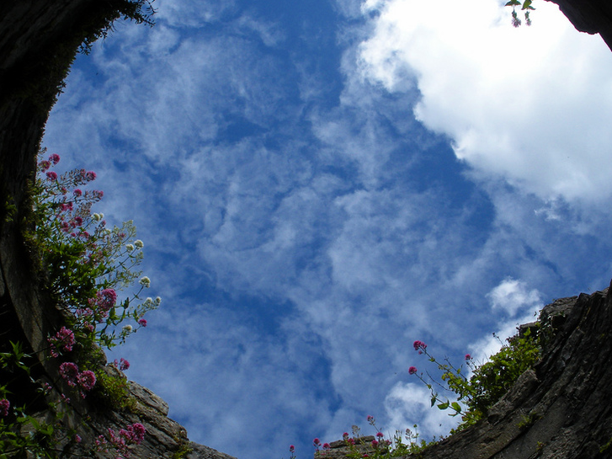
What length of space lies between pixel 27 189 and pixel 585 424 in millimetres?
4732

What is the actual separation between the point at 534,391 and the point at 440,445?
1067 millimetres

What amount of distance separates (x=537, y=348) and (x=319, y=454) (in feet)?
8.78

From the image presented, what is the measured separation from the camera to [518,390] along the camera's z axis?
15.7 feet

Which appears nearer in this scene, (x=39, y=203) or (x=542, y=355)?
(x=39, y=203)

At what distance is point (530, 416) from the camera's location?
446 cm

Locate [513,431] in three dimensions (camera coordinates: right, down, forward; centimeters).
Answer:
(191, 186, 451)

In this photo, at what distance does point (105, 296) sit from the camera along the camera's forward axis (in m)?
4.33

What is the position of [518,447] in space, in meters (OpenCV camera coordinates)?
(1.89, 1.94, 4.35)

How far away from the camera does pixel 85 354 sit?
4.35m

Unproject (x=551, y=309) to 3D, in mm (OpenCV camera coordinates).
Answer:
(2755, 899, 5521)

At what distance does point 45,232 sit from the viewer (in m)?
4.23

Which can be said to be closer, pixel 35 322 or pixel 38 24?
pixel 38 24

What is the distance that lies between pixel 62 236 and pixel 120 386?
1520 millimetres

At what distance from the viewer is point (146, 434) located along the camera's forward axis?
192 inches

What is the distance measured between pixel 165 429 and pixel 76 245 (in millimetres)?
2073

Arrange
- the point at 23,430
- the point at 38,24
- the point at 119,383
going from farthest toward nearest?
the point at 119,383
the point at 23,430
the point at 38,24

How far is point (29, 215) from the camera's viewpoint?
400 cm

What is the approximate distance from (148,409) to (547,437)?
12.5 feet

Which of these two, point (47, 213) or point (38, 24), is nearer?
point (38, 24)

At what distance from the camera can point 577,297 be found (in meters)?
5.06

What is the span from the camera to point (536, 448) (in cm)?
419

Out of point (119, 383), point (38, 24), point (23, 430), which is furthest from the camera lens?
point (119, 383)
